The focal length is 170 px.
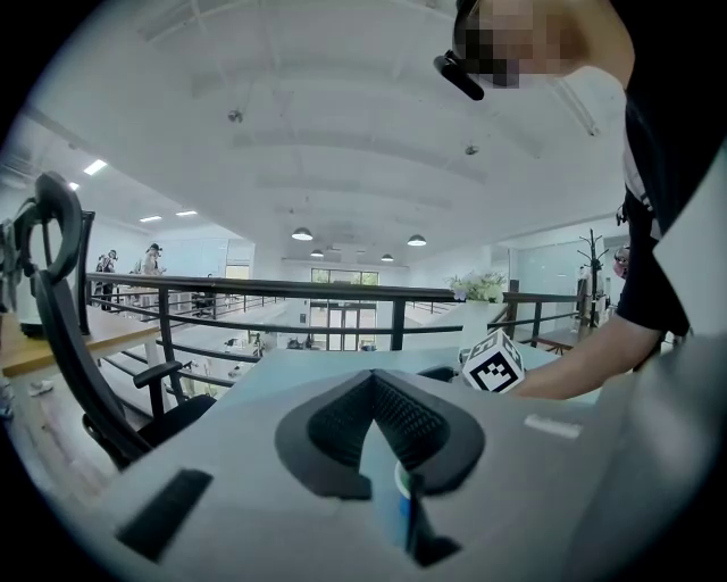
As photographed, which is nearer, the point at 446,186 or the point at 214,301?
the point at 214,301

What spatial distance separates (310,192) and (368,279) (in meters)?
3.619

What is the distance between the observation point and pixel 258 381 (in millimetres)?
386

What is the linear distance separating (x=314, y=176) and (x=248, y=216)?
2.005 m

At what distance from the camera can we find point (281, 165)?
3135 mm

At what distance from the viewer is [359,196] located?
4.355m

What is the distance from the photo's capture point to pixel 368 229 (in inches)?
226.38

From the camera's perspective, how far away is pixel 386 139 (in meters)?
2.539

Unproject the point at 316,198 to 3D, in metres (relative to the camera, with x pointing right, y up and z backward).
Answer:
(-1.464, 2.578, -4.436)

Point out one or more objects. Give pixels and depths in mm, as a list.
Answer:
- black railing (342, 291): 817 mm

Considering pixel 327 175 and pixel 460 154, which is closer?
pixel 460 154

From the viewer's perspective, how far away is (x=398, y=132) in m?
2.358

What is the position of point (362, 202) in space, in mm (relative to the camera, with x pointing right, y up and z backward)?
(-148, 2516, -4695)

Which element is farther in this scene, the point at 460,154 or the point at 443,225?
the point at 443,225

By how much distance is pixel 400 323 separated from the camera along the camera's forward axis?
914mm

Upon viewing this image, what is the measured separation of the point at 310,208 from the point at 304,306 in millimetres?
4215

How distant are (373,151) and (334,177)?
124.5 cm

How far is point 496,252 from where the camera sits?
444.4 centimetres
